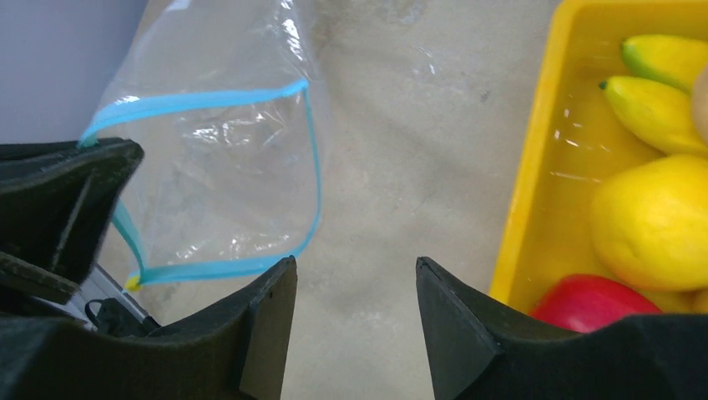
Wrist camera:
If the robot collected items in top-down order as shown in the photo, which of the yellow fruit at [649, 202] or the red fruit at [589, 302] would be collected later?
the red fruit
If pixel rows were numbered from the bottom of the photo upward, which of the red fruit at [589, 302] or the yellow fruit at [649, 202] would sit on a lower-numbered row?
the red fruit
